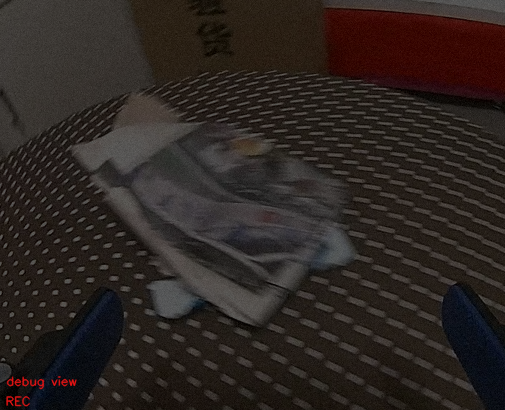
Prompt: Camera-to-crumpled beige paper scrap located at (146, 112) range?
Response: 289 millimeters

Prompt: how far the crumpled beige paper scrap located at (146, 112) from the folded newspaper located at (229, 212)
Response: 124 millimeters

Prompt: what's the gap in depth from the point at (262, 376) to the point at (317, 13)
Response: 835 millimeters

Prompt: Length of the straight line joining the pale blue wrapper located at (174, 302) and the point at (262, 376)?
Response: 58 millimeters

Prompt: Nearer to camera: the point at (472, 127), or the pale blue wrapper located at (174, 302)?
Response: The pale blue wrapper located at (174, 302)

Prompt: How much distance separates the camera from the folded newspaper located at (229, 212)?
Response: 216 millimeters

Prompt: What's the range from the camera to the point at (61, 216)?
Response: 270 millimeters

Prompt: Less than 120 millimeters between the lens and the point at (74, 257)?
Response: No

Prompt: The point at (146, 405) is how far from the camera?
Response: 180 millimeters

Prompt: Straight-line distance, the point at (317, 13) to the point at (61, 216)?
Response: 980 millimeters

